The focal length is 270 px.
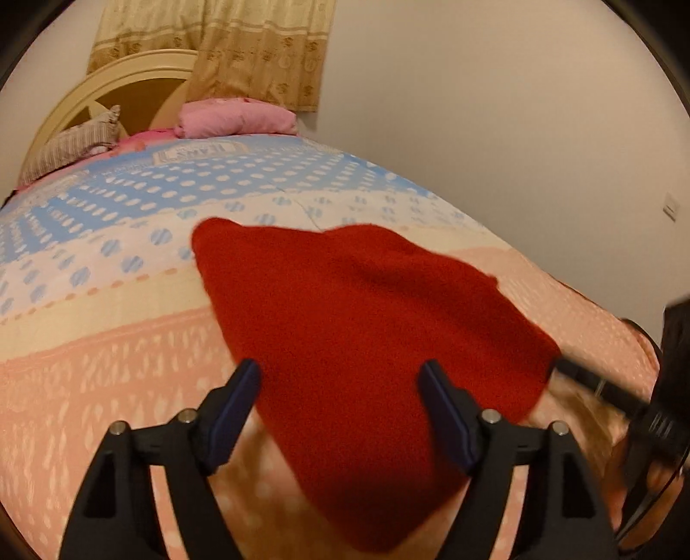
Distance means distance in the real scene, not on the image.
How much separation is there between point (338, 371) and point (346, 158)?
793 millimetres

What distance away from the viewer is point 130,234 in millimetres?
268

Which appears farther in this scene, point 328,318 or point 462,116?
point 462,116

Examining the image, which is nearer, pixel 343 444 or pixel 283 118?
pixel 343 444

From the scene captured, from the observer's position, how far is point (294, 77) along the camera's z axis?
122.9 centimetres

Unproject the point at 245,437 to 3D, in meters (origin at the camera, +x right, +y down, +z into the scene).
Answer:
(-0.055, 0.087, 0.135)

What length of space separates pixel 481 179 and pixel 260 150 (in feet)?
3.699

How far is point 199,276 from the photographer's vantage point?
0.237m

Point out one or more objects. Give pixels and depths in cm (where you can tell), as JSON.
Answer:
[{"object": "small red fleece garment", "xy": [367, 345], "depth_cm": 14.3}, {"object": "cream headboard", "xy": [108, 95]}, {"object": "pink pillow", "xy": [237, 119], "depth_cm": 89.6}, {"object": "beige curtain", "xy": [242, 48]}, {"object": "patterned bedspread", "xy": [108, 366]}, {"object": "striped pillow", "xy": [73, 147]}]

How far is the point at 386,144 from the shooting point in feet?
5.399

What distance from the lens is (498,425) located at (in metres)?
0.061

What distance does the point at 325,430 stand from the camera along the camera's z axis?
4.17 inches

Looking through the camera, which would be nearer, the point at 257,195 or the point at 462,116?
the point at 257,195

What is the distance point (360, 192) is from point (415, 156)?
1.302 meters

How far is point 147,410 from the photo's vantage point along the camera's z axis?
12.7 centimetres

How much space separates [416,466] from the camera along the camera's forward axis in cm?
9.0

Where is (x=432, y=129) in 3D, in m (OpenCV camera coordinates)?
(0.580, -0.990, 1.300)
